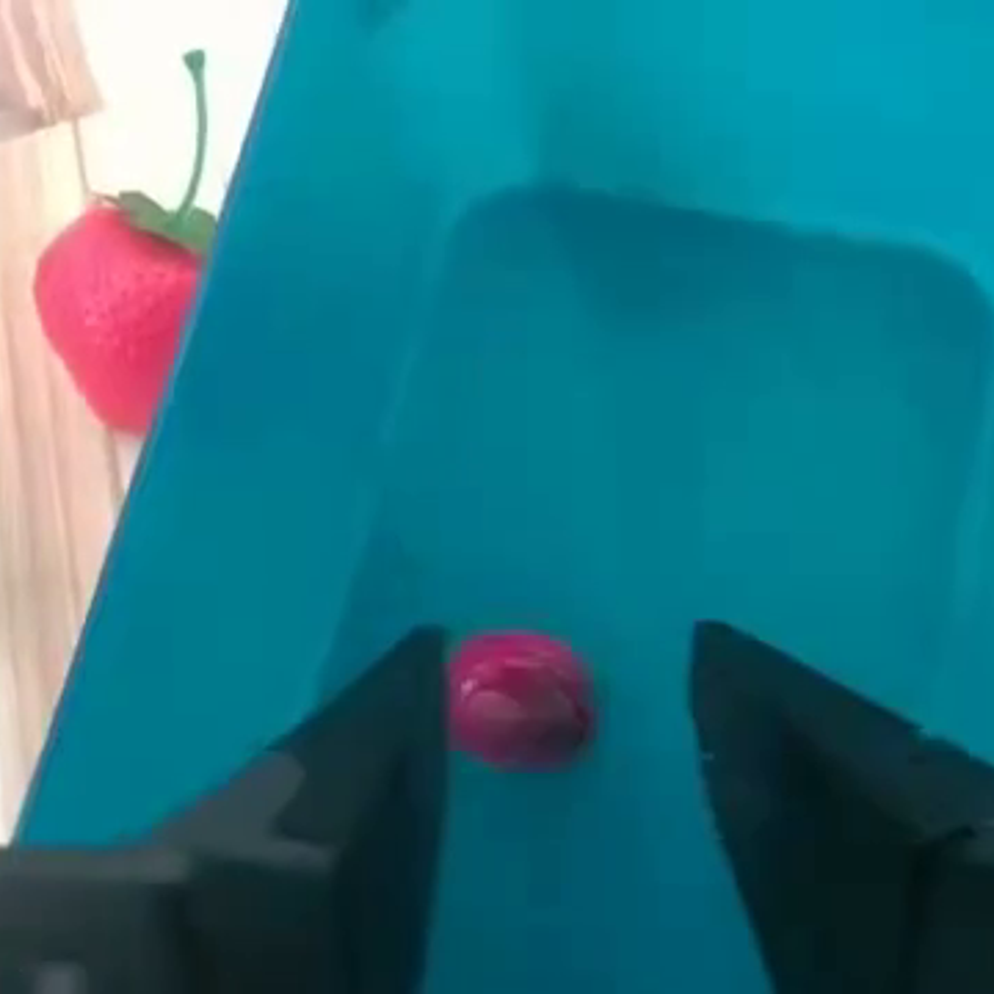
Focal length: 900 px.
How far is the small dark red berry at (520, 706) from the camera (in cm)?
15.7
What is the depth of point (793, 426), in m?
0.168
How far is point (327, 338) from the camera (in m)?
0.155
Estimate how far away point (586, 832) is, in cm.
15.8
